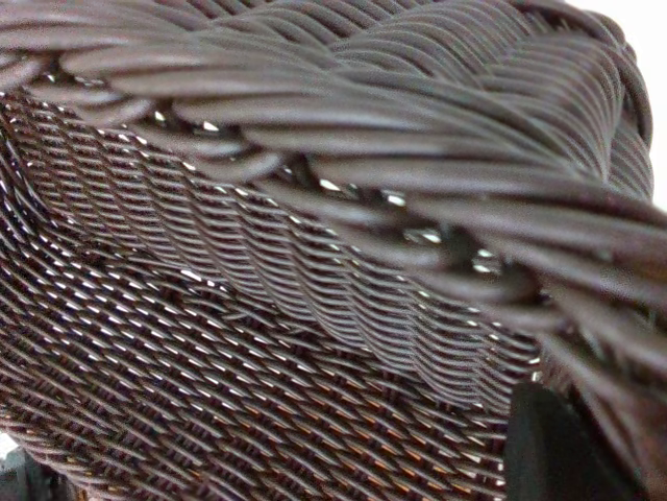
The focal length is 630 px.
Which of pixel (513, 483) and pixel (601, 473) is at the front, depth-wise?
Pixel (601, 473) is closer.

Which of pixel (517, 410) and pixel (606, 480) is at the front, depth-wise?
Pixel (606, 480) is closer.

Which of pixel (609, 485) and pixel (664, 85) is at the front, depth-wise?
Pixel (609, 485) is closer.

